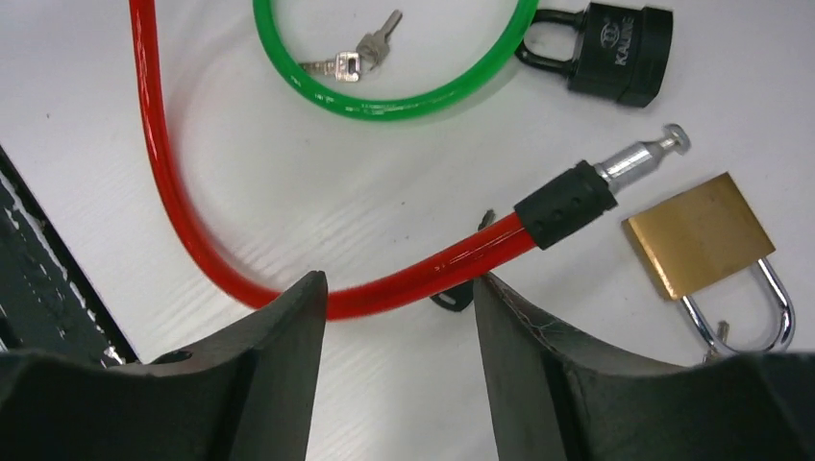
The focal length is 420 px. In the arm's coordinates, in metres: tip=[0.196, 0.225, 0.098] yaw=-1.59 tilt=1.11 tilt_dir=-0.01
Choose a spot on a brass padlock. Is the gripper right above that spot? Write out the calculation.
Brass padlock: pixel (697, 237)
Where the gripper would land: (401, 278)
Offset right in the picture ≈ 0.160 m
Offset up in the picture ≈ 0.030 m
Picture right, in the arm's axes = (cos(yaw), sin(yaw)) = (cos(-1.59), sin(-1.59)) = (-0.019, -1.000)
Picture up, in the arm's axes = (-sin(yaw), cos(yaw)) = (1.000, -0.019)
Move = offset right × picture right + offset up × picture up = 0.160 × (-0.019, -1.000) + 0.030 × (1.000, -0.019) = (0.027, -0.161) m
Goal = tip + move = (0.196, 0.225) + (0.027, -0.161) = (0.223, 0.064) m
Length of the move = √(0.027² + (-0.161)²) = 0.163 m
Lined up (within 0.02 m)? 0.163 ≥ 0.02, so no
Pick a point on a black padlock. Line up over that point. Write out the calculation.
Black padlock: pixel (615, 67)
Where the gripper would land: (401, 278)
Offset right in the picture ≈ 0.120 m
Offset up in the picture ≈ 0.126 m
Picture right, in the arm's axes = (cos(yaw), sin(yaw)) = (cos(-1.59), sin(-1.59)) = (-0.019, -1.000)
Picture up, in the arm's axes = (-sin(yaw), cos(yaw)) = (1.000, -0.019)
Move = offset right × picture right + offset up × picture up = 0.120 × (-0.019, -1.000) + 0.126 × (1.000, -0.019) = (0.124, -0.122) m
Goal = tip + move = (0.196, 0.225) + (0.124, -0.122) = (0.320, 0.103) m
Length of the move = √(0.124² + (-0.122)²) = 0.174 m
Lined up to begin with (within 0.02 m)? 0.174 ≥ 0.02, so no
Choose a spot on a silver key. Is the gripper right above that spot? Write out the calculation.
Silver key: pixel (343, 66)
Where the gripper would land: (401, 278)
Offset right in the picture ≈ -0.039 m
Offset up in the picture ≈ 0.141 m
Picture right, in the arm's axes = (cos(yaw), sin(yaw)) = (cos(-1.59), sin(-1.59)) = (-0.019, -1.000)
Picture up, in the arm's axes = (-sin(yaw), cos(yaw)) = (1.000, -0.019)
Move = offset right × picture right + offset up × picture up = -0.039 × (-0.019, -1.000) + 0.141 × (1.000, -0.019) = (0.142, 0.036) m
Goal = tip + move = (0.196, 0.225) + (0.142, 0.036) = (0.338, 0.261) m
Length of the move = √(0.142² + 0.036²) = 0.146 m
Lined up (within 0.02 m)? 0.146 ≥ 0.02, so no
